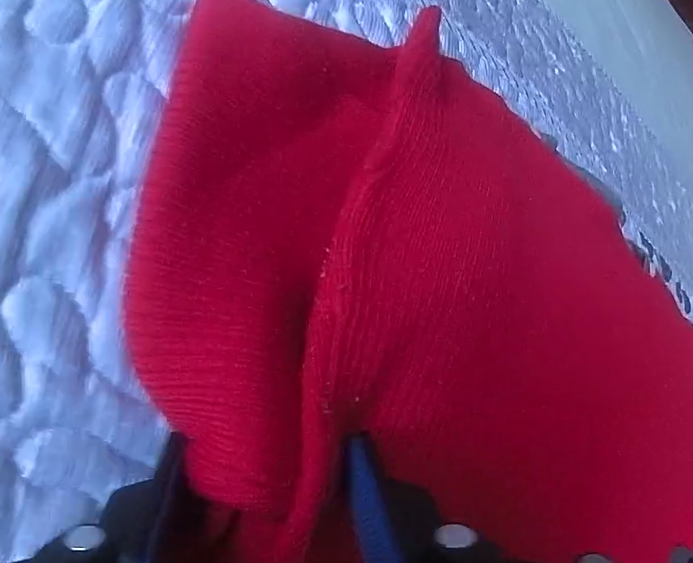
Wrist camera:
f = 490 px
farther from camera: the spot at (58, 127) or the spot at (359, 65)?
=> the spot at (359, 65)
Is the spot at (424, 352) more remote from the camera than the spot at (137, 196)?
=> yes
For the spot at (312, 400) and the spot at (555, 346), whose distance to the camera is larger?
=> the spot at (555, 346)
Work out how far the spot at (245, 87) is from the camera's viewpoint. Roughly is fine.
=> 0.13 m
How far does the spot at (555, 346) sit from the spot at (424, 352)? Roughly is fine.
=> 0.07 m
